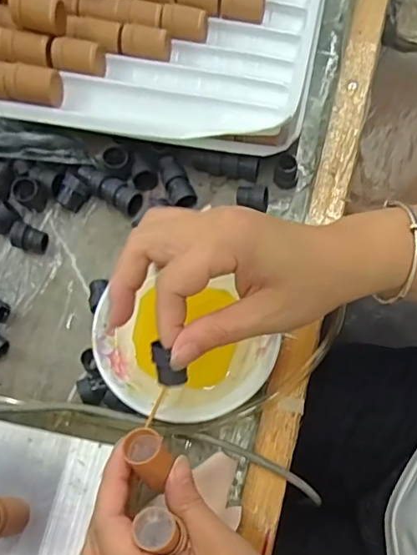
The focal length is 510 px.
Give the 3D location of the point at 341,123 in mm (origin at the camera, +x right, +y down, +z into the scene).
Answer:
(112, -122, 445)

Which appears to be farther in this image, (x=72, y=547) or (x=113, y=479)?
(x=72, y=547)

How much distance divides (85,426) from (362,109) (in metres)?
0.34

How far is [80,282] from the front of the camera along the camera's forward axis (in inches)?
17.14

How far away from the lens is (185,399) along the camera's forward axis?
0.37 metres

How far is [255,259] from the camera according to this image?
0.26m

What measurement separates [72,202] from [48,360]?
5.15 inches

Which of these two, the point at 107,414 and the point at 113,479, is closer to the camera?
the point at 113,479

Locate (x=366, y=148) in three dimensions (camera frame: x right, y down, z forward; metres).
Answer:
(0.191, -0.146, 0.632)

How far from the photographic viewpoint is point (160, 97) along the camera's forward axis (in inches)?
17.04

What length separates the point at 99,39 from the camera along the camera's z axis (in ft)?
1.50

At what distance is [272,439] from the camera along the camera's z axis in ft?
1.13

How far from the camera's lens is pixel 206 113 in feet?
1.37

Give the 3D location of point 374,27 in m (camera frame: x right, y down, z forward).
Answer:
(0.149, -0.210, 0.484)

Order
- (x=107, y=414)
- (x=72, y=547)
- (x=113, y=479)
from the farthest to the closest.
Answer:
(x=107, y=414), (x=72, y=547), (x=113, y=479)

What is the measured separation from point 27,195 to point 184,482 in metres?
0.28

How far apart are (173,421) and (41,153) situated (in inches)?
9.42

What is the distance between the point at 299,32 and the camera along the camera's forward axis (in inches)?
18.42

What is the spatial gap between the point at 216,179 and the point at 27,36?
0.17 metres

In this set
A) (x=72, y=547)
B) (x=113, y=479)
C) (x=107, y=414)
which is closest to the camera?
(x=113, y=479)

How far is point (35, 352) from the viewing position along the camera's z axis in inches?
16.50

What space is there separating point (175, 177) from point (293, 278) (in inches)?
8.19
